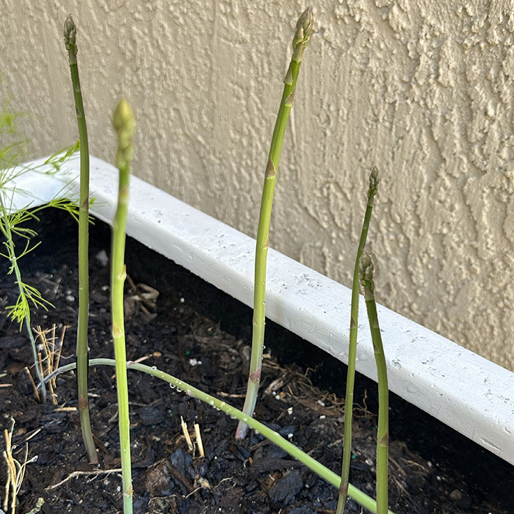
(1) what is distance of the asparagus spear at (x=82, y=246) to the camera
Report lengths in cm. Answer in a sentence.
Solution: Along the camera's viewing axis, the asparagus spear at (x=82, y=246) is 48.8 cm out.
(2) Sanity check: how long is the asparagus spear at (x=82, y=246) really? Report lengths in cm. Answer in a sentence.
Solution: Physically, the asparagus spear at (x=82, y=246) is about 24.0 cm in length.
